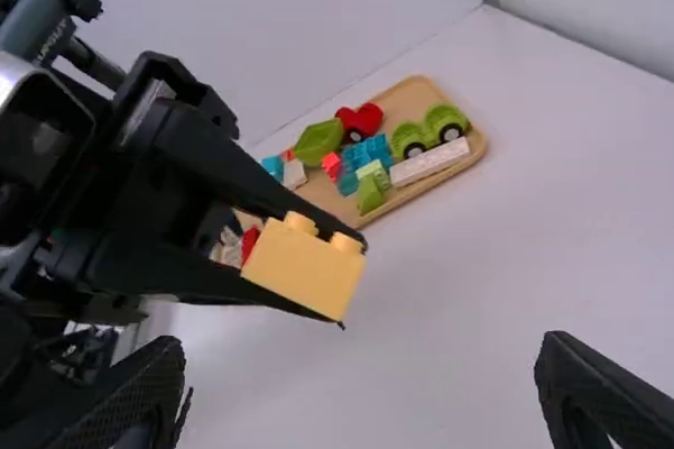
Question: Estimate depth: the block at x=437, y=158.
(1) 0.273 m (2) 0.079 m (3) 0.147 m (4) 0.507 m
Answer: 4

Question: Tell me the sideways offset of the block at x=437, y=158 relative to the end effector.
(1) right 0.087 m (2) left 0.087 m
Answer: 1

